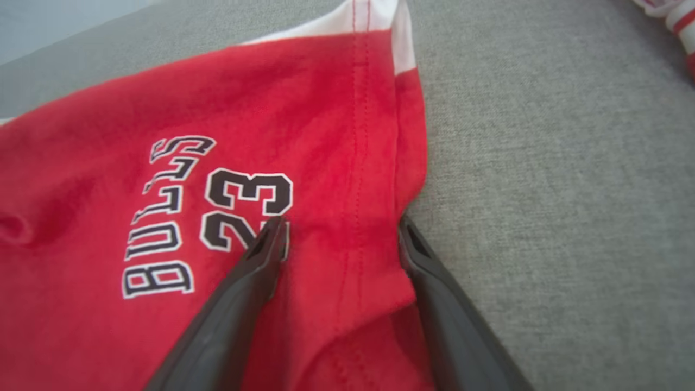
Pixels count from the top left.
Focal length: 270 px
Which of the surface at (623, 113) or the surface at (441, 18) is the shorter distance from the camera? Format: JSON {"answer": "surface at (623, 113)"}
Measure the surface at (237, 19) to the surface at (545, 291), straight line. Measure in cm. Format: JSON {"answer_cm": 22.5}
Estimate the camera's range to the surface at (545, 291). Measure in cm. Format: JSON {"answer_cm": 8.1}
